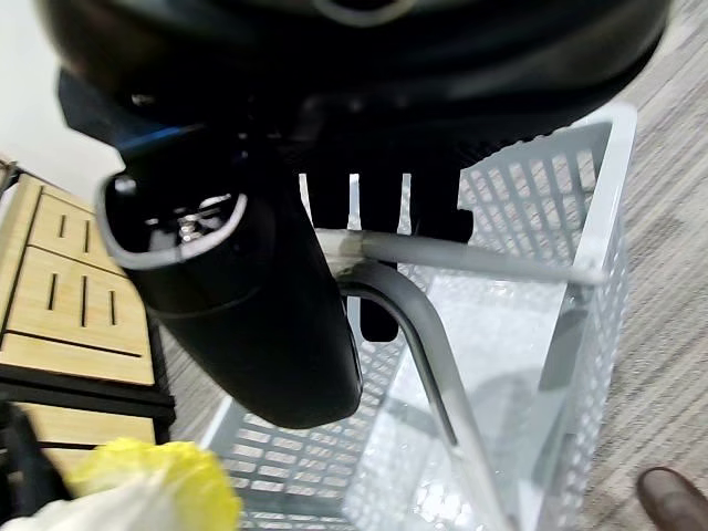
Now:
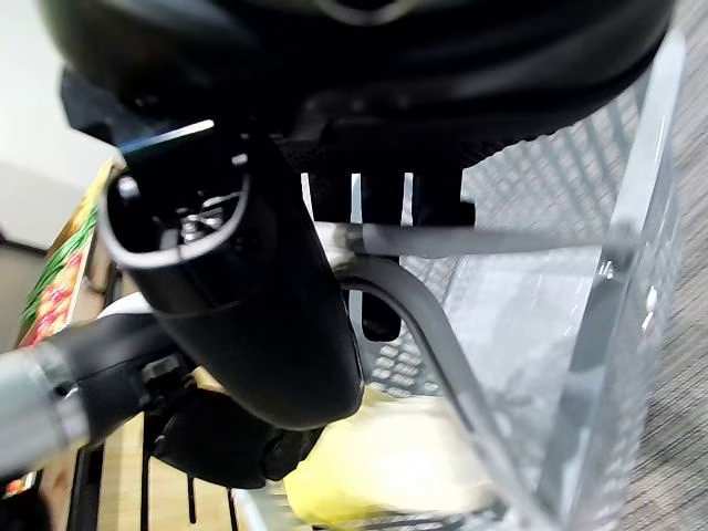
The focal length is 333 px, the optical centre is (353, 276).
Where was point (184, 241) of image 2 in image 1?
on the gripper
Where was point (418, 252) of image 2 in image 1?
moved
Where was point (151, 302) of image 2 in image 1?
on the gripper
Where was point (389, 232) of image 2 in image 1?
moved
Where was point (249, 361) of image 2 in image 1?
on the gripper
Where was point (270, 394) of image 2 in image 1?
on the gripper
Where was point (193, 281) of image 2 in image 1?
on the gripper
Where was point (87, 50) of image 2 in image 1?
on the gripper
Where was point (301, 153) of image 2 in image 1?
on the gripper
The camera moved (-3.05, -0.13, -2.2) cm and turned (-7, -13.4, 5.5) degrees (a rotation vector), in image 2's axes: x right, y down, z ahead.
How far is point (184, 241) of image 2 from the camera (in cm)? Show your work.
Same point in image 1: it moves with the camera, so can't triangulate
Depth ≈ 5.6 cm
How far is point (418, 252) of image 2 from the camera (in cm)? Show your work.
Same point in image 1: it moved, so can't triangulate
Depth ≈ 10.5 cm
